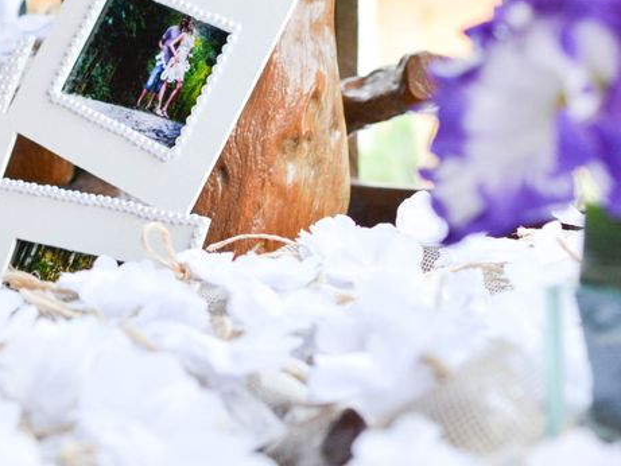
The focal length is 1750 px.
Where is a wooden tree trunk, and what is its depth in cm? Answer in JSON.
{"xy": [302, 65], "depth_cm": 146.0}
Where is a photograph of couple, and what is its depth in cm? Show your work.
Location: (146, 65)
Endpoints: (65, 93), (222, 30)
Span in pixels = √((222 − 65)² + (93 − 30)²) = 169 px
Real span ≈ 13.8 cm
Distance from the camera = focal length × real span ÷ span in pixels = 1750 × 13.8 ÷ 169 = 142.9 cm
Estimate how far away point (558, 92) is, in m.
0.815
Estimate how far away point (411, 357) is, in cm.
90.2
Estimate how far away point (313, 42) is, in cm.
147.2
